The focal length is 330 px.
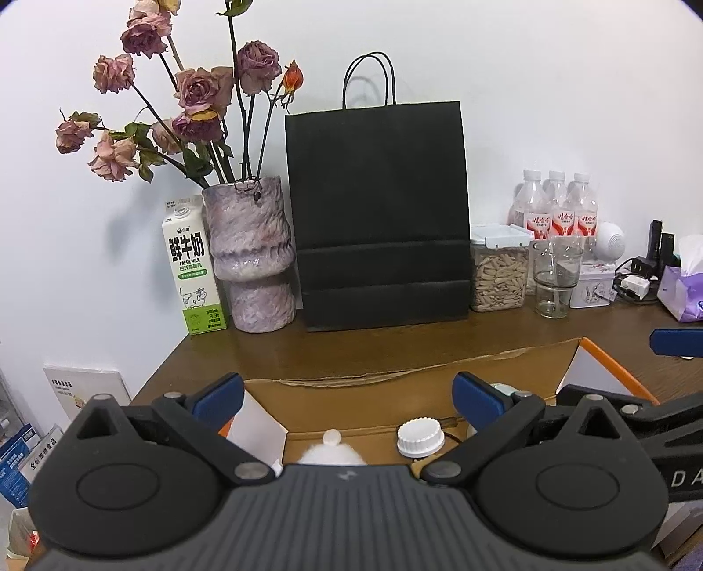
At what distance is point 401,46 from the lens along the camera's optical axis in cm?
44.6

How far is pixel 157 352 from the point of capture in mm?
679

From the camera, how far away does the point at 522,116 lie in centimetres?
47.8

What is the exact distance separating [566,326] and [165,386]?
58.9cm

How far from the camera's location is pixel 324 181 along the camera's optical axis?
44.0 cm

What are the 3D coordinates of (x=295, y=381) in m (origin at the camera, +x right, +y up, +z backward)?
(-0.046, -0.075, -0.269)

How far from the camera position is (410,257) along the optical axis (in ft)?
1.532

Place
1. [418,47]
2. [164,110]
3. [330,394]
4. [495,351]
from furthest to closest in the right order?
[164,110] → [418,47] → [495,351] → [330,394]

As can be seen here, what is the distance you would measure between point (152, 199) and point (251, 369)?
1.358ft

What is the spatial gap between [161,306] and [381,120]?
1.887ft

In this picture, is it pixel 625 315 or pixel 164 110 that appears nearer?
pixel 625 315

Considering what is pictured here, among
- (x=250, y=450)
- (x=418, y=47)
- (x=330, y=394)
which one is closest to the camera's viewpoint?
(x=250, y=450)

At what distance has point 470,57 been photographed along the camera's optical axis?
1.457ft

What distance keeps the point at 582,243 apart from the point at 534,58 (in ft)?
1.221

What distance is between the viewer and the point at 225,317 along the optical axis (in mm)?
551

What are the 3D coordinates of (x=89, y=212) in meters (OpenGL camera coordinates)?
(-0.595, 0.187, -0.562)

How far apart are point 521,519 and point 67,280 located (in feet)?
3.175

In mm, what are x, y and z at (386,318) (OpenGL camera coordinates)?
(57, -36, -494)

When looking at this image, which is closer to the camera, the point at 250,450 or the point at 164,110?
the point at 250,450

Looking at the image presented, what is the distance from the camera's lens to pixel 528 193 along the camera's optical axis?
1.626 feet

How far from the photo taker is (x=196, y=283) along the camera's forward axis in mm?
507

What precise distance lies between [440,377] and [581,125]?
597 mm

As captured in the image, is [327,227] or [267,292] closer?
[327,227]
